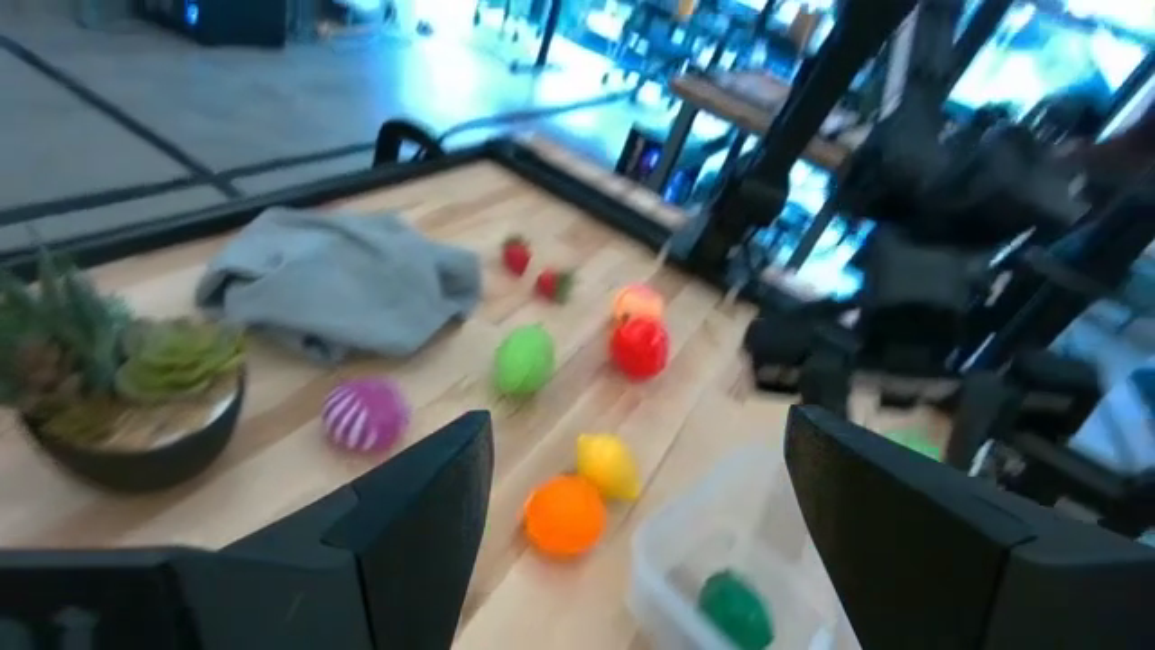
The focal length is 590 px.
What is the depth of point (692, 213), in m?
0.950
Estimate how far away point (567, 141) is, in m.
3.654
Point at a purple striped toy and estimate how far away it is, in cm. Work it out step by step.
Pixel: (367, 408)
Endpoints: (323, 414), (408, 414)
Apparent size = 408 - 323 = 85 px
Actual size ≈ 5.4 cm
Distance from the camera = focal length * actual size / apparent size = 590 * 5.4 / 85 = 37.5 cm
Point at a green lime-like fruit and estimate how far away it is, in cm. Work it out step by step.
Pixel: (524, 362)
Endpoints: (525, 327), (525, 396)
Apparent size = 396 - 327 = 69 px
Actual size ≈ 6.0 cm
Distance from the camera = focal length * actual size / apparent size = 590 * 6.0 / 69 = 51.3 cm
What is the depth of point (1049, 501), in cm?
70.6
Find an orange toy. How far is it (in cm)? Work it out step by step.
Pixel: (563, 506)
Endpoints: (565, 475), (565, 557)
Apparent size = 557 - 475 = 82 px
Actual size ≈ 5.2 cm
Distance from the camera = focal length * actual size / apparent size = 590 * 5.2 / 82 = 37.4 cm
